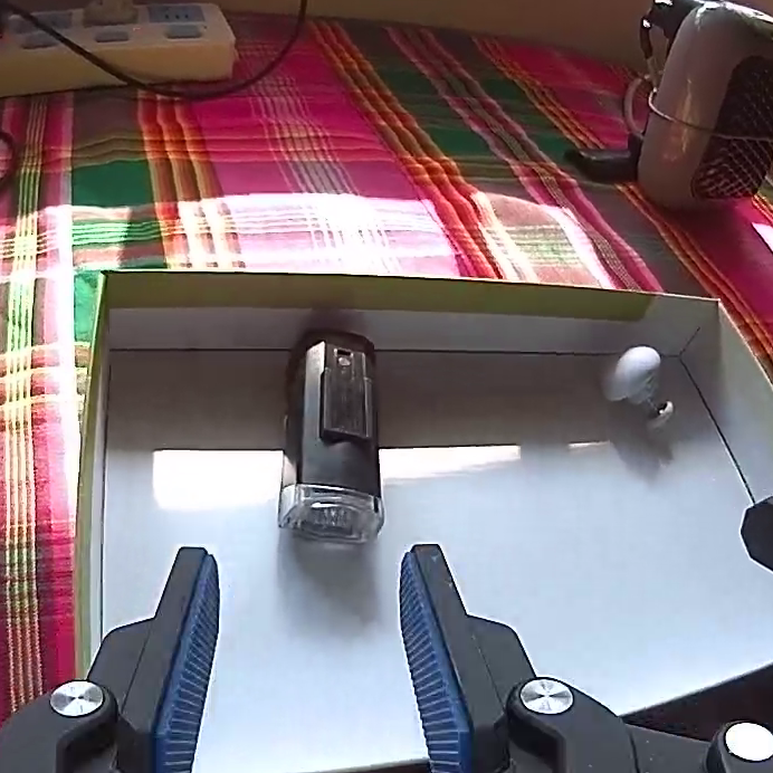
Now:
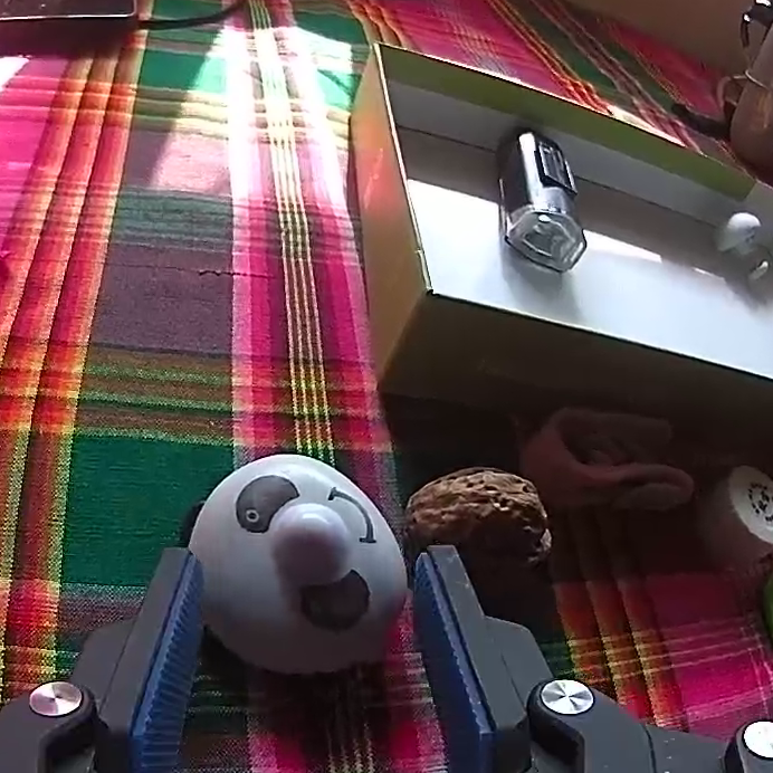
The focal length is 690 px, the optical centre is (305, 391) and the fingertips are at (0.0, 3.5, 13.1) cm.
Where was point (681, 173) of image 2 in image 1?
[552, 313]
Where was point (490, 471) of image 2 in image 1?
out of view
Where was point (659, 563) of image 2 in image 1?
out of view
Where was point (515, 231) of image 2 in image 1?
[291, 515]
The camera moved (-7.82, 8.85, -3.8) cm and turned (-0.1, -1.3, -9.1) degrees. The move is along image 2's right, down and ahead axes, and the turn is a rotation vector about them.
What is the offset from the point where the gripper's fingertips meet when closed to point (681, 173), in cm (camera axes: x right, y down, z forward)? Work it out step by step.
Match in image 1: (552, 313)
Lens distortion: too large to triangulate
Depth by eye ≈ 27.9 cm
Right of the camera ≈ 17.8 cm
Down from the camera ≈ -10.3 cm
From the fingertips = (right, down, depth) - fingertips = (17.8, -10.3, 27.9) - (0.0, 3.5, 13.1) = (17.8, -13.8, 14.8) cm
Between the fingers? no
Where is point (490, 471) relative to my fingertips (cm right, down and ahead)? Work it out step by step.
Match in image 1: out of view, so can't triangulate
Depth by eye ≈ 14.0 cm
Right of the camera ≈ 3.9 cm
Down from the camera ≈ 1.7 cm
From the fingertips = (right, down, depth) - fingertips = (3.9, 1.7, 14.0) - (0.0, 3.5, 13.1) = (3.9, -1.8, 0.9) cm
Between the fingers? maybe
